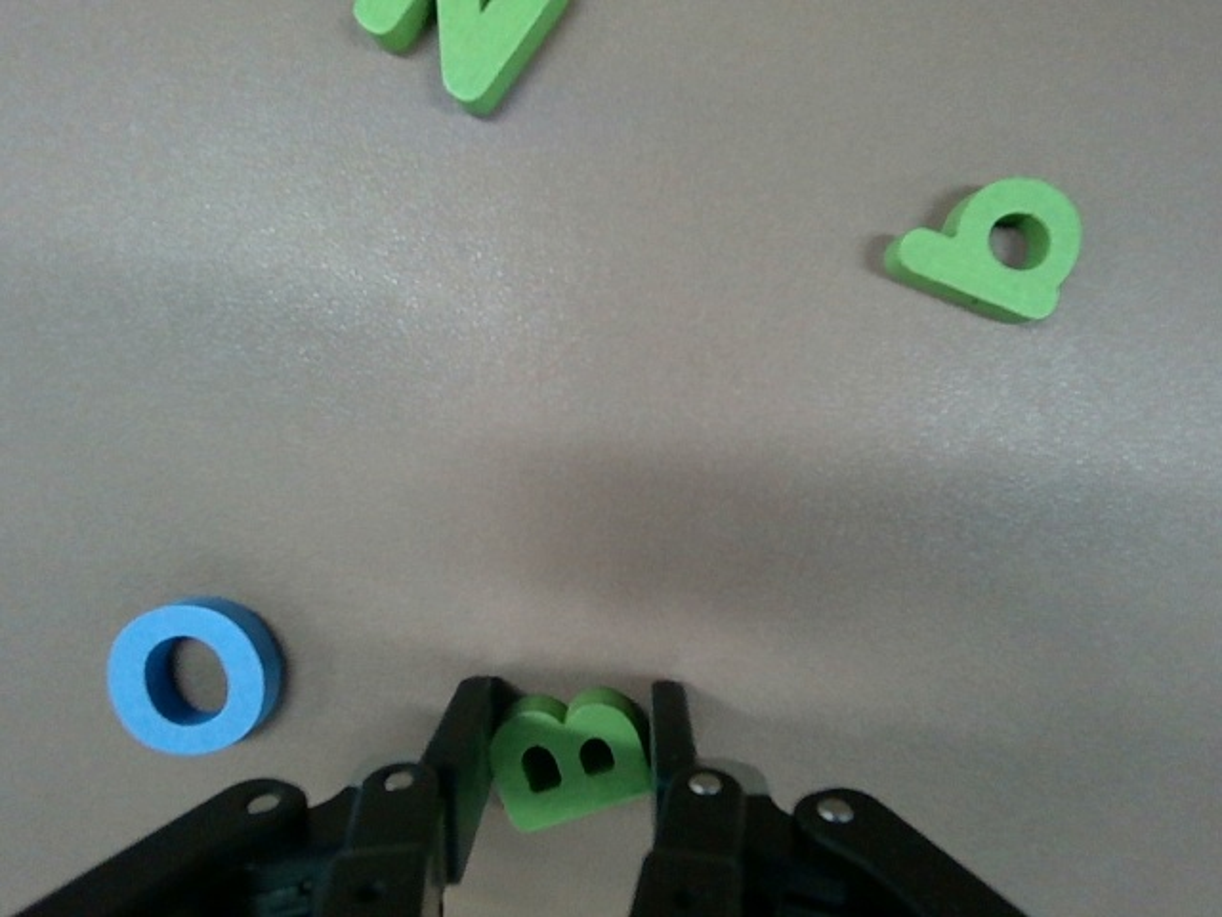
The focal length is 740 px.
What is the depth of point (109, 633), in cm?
15.5
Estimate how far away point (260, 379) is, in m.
0.150
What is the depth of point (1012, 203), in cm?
13.8
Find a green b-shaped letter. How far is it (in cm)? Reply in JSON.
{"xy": [993, 247], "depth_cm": 14.6}
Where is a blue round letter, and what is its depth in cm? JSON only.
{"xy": [193, 673], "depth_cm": 15.6}
